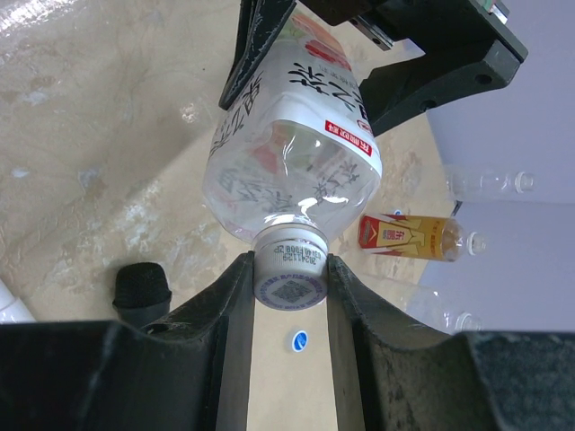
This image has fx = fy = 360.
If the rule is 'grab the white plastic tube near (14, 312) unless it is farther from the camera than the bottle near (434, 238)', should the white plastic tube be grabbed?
yes
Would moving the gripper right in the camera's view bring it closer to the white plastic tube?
no
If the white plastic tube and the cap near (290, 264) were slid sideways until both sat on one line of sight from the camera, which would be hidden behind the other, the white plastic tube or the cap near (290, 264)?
the white plastic tube
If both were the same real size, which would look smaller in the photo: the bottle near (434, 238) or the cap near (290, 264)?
the bottle
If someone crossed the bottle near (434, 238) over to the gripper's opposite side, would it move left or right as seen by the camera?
left
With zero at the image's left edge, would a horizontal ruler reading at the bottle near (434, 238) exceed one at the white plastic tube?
yes
